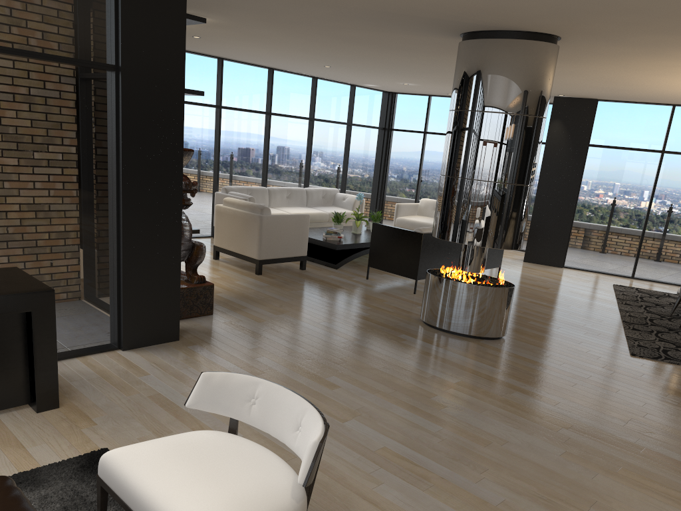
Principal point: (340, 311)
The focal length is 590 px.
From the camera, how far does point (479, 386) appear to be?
4534mm

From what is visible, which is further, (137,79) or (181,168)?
(181,168)

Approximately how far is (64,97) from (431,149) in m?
8.85

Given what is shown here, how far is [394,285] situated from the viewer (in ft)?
24.7

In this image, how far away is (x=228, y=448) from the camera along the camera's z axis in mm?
2432

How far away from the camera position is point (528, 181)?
529 cm

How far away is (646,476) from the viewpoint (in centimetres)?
344

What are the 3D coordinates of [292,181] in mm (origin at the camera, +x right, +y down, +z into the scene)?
(-857, -2338, 10578)

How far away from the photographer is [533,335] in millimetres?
5987

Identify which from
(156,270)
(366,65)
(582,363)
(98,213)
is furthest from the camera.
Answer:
(366,65)

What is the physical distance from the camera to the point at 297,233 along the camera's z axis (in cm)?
763

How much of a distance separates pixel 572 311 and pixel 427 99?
243 inches

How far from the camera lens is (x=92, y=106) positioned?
13.0ft

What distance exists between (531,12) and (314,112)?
21.6 feet

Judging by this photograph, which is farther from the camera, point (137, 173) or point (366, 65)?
point (366, 65)

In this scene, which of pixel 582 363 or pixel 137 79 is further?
pixel 582 363

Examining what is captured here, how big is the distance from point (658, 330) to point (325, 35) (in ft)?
16.0

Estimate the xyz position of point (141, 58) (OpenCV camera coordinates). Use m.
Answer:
(-1.37, -1.73, 4.02)

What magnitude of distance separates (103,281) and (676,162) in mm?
8717

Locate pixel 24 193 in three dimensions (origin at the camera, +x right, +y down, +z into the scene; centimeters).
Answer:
(-205, -77, 382)

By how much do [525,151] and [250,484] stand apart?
13.6ft

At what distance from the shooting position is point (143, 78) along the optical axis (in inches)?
160

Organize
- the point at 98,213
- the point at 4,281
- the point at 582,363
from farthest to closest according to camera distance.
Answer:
the point at 582,363 > the point at 98,213 > the point at 4,281
